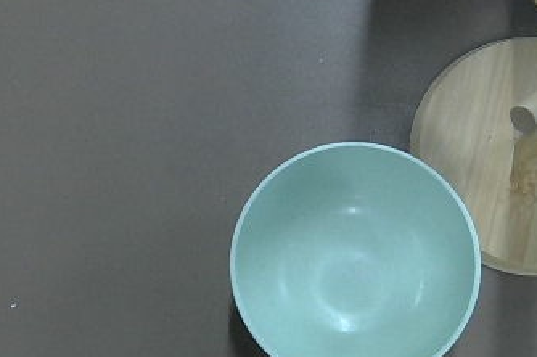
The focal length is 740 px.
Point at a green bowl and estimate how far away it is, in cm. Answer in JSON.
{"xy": [356, 248], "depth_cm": 44.1}
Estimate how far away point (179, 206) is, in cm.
45.9
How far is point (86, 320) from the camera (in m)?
0.447
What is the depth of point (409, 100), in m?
0.471
